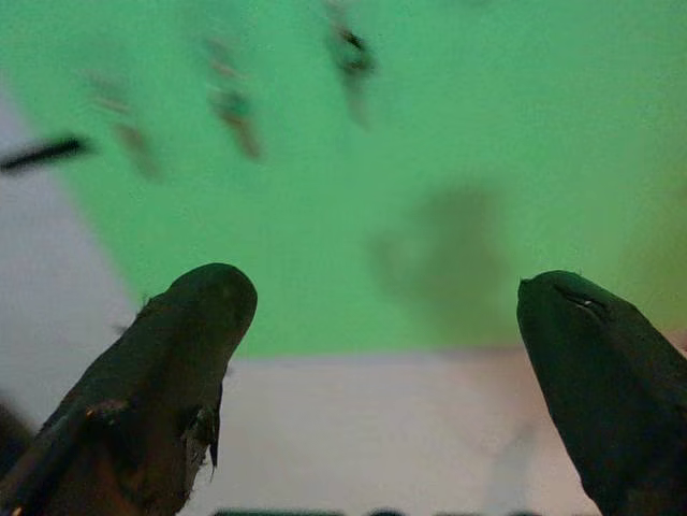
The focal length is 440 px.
**what depth is point (544, 32) at
I need it in inches. Just the number.**
10.5

**Which is nearest the camera out of point (626, 335) and point (576, 100)?**
point (626, 335)

**Measure how much further back point (129, 138) is relative to point (498, 70). I need it in inches. Just the number.**
2.1

**Need depth of point (282, 168) from the camera. I need it in inches. Just the number.**
13.2

**depth from camera for point (587, 374)
I need it in inches. Just the number.**
3.0

**Give me the direct distance from point (544, 32) to point (282, 168). I need it in inches. Just the number.**
7.7

